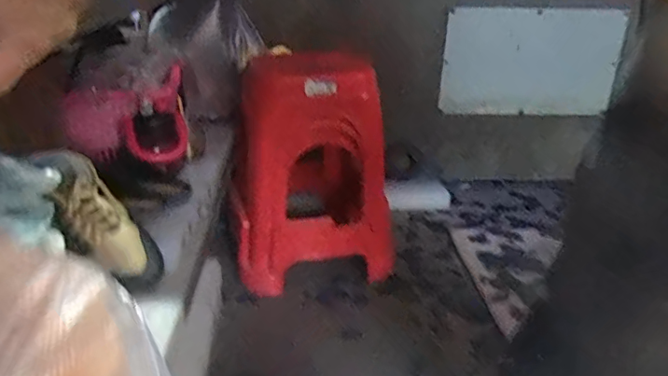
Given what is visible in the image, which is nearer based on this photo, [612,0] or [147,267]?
[147,267]

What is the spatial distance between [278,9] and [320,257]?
0.667 metres

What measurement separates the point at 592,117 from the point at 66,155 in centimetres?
162.7

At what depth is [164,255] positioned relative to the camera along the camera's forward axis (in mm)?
921

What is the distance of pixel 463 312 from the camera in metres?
1.291

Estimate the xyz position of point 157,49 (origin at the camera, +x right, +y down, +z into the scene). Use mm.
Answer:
(-441, -344, 1333)

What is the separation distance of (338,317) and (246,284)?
22.3cm

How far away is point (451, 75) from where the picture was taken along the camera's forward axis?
63.36 inches

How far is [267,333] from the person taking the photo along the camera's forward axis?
1.204m

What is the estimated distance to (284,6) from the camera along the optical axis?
145.6 centimetres

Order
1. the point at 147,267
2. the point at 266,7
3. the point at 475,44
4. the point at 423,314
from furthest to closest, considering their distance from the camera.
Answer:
the point at 475,44, the point at 266,7, the point at 423,314, the point at 147,267

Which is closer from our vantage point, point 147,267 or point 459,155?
point 147,267

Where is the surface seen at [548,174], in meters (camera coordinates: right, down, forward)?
(0.702, -0.046, 1.822)

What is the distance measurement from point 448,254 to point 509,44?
68.0 cm

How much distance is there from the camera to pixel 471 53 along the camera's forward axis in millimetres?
1633

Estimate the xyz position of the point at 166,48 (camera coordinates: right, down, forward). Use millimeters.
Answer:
(-425, -353, 1358)

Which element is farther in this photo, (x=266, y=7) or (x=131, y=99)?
(x=266, y=7)

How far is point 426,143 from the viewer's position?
1707mm

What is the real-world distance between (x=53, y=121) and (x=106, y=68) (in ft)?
0.592

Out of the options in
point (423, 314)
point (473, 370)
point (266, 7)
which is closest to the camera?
point (473, 370)

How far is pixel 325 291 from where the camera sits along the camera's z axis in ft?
4.243

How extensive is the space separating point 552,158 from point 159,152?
4.236 ft

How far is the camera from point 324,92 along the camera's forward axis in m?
1.176
